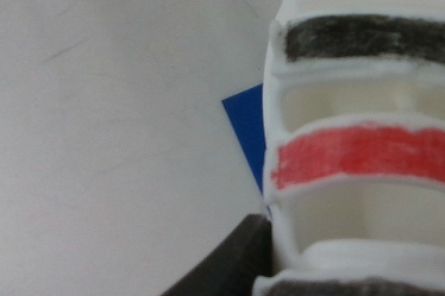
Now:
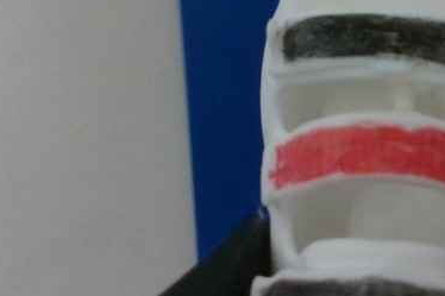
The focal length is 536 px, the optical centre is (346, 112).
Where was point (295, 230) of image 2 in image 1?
moved
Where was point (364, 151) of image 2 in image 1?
moved
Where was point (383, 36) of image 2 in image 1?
moved
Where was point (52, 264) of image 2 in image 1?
out of view
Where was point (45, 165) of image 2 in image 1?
hidden
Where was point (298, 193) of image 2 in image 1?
moved
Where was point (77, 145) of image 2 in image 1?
hidden
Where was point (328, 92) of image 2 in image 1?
moved
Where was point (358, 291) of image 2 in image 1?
moved
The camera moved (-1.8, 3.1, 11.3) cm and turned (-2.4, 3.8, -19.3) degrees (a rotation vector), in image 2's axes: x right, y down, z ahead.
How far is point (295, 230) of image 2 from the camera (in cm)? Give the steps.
Match in image 1: it moved, so can't triangulate
Estimated depth ≈ 9.0 cm
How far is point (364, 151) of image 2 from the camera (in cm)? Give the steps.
Match in image 1: it moved, so can't triangulate
Estimated depth ≈ 8.5 cm
